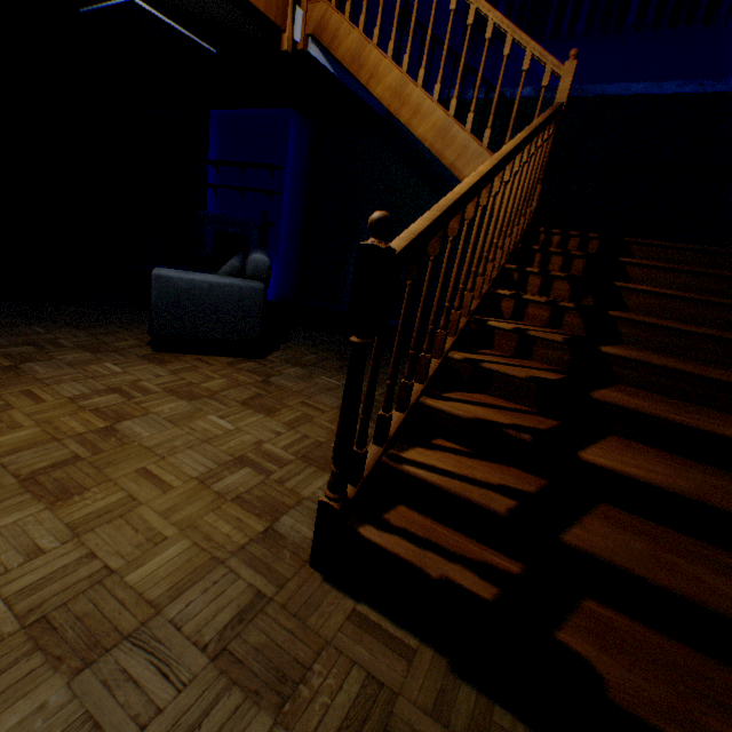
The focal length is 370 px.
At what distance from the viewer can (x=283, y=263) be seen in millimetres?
6902

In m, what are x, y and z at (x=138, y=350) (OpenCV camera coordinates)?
(-2.09, -0.14, 3.37)

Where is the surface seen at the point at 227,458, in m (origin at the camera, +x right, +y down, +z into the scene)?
(-0.77, 0.51, 2.03)

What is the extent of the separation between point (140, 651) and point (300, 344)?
11.6 feet

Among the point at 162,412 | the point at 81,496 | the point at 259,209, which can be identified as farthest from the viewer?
the point at 259,209

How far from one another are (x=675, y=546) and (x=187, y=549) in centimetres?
184

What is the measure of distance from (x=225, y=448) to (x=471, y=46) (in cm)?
626

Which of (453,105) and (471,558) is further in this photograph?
(453,105)

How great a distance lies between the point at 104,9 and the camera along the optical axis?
395cm

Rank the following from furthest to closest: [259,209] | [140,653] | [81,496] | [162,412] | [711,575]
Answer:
[259,209], [162,412], [81,496], [711,575], [140,653]

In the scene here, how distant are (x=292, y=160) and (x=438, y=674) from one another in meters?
7.08

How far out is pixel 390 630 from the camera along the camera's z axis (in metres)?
1.25

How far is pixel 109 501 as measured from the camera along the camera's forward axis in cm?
159

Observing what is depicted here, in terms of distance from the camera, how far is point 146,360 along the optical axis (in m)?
3.16

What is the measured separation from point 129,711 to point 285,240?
22.1ft

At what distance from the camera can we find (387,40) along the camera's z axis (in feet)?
18.6

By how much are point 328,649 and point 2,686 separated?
848 millimetres

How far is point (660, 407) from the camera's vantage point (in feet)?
5.69

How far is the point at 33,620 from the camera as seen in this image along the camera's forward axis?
1099 millimetres

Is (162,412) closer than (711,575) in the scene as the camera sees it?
No

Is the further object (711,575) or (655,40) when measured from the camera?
(655,40)

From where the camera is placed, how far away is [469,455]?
1.74 meters

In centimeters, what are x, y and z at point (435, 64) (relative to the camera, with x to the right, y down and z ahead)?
(102, -446, 541)
